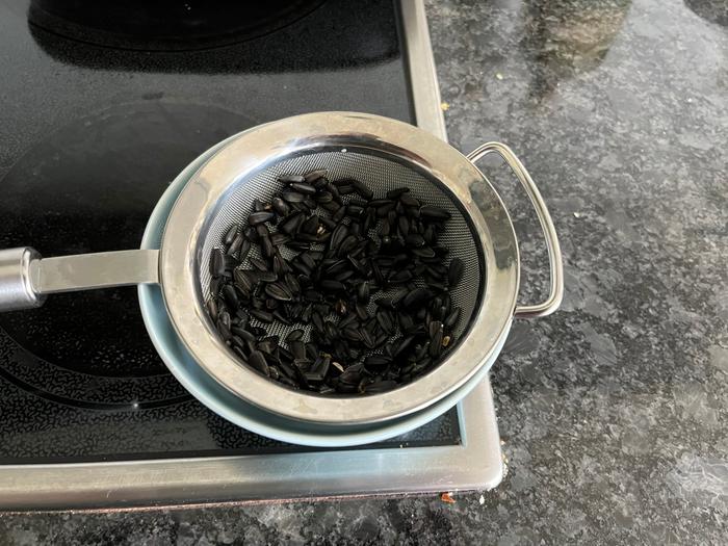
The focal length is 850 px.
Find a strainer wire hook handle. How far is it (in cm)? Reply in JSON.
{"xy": [545, 228], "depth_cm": 38.1}
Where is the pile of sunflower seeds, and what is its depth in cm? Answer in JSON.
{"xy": [336, 287], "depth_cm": 39.8}
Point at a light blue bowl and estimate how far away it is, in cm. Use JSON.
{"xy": [232, 400], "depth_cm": 34.0}
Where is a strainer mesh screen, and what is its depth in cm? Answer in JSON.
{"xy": [379, 184], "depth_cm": 41.9}
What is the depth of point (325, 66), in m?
0.471
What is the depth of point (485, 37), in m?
0.524
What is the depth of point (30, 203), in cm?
41.5
